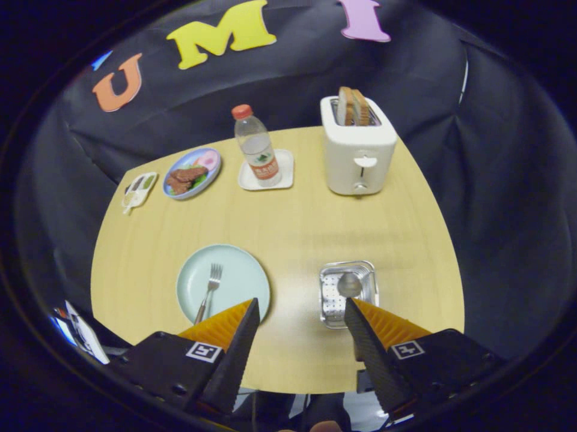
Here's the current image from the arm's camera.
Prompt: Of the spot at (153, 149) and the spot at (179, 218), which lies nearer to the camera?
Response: spot at (179, 218)

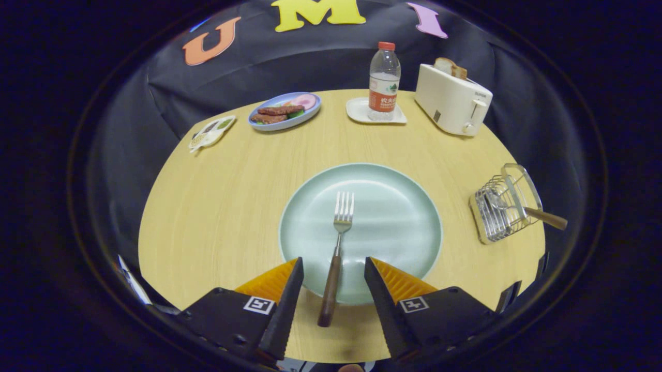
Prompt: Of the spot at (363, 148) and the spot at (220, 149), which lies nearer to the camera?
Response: spot at (363, 148)

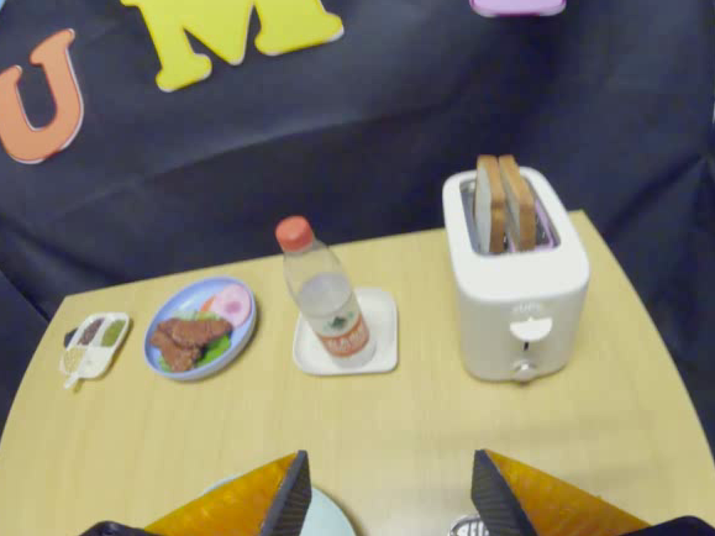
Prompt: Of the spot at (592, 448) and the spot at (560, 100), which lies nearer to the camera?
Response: spot at (592, 448)

